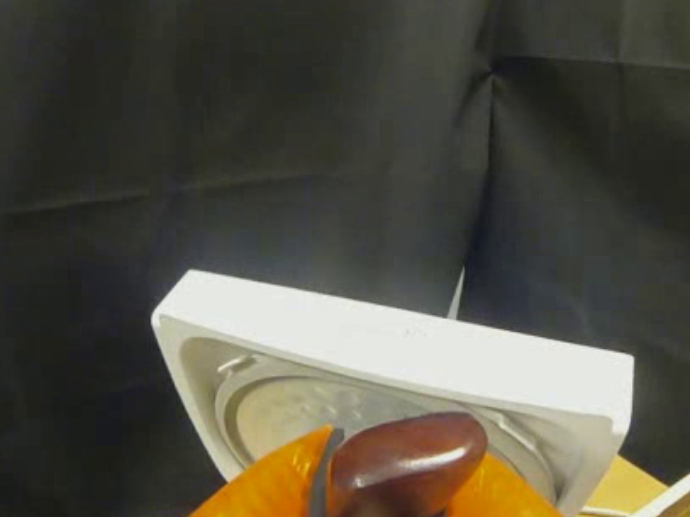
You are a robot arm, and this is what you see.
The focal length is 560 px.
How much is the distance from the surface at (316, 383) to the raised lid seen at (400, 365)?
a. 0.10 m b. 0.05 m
b
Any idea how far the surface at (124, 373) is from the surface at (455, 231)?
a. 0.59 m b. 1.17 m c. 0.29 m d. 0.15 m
a
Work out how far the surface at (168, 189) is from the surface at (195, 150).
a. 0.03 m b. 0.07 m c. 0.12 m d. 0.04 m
b
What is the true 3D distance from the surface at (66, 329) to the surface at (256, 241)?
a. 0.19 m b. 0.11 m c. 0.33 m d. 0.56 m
c
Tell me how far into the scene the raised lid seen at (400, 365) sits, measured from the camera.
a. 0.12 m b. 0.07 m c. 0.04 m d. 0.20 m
d
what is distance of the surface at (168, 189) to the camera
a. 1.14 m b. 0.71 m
b
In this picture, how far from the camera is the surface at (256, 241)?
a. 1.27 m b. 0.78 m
b
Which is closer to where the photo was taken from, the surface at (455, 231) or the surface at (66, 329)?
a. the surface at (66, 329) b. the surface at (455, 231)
a
